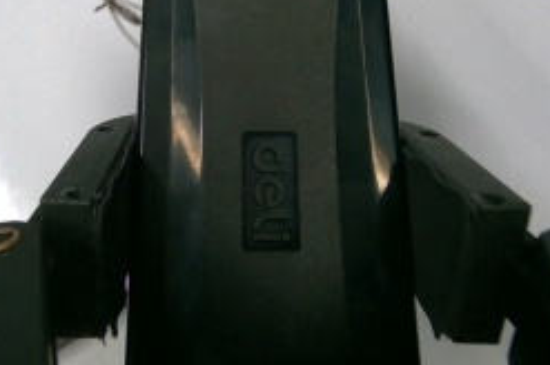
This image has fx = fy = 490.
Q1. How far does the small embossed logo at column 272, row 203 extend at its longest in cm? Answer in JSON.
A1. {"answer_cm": 1.8}

